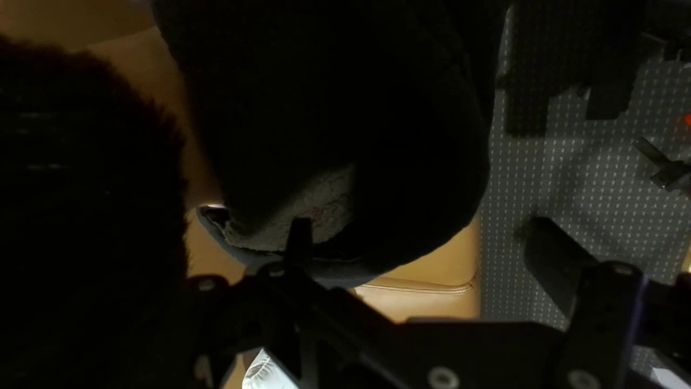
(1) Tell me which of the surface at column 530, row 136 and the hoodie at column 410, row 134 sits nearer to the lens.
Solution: the hoodie at column 410, row 134
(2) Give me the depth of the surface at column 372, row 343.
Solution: 8.0 centimeters
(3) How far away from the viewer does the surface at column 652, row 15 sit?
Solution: 97.2 centimeters
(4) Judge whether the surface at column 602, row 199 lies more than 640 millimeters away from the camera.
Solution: yes
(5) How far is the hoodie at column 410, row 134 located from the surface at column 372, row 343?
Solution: 16.5 centimeters
